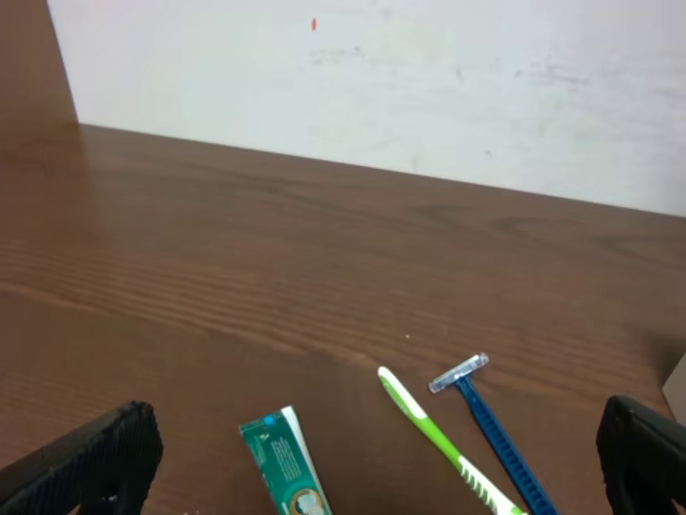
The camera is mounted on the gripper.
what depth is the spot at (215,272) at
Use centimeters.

About 41.1cm

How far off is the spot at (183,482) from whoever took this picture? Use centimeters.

About 25.2cm

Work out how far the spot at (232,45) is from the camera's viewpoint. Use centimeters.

About 57.7cm

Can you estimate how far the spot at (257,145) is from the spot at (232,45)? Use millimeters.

About 128mm

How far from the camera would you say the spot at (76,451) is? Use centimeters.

About 7.7cm

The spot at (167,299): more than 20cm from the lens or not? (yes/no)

Yes

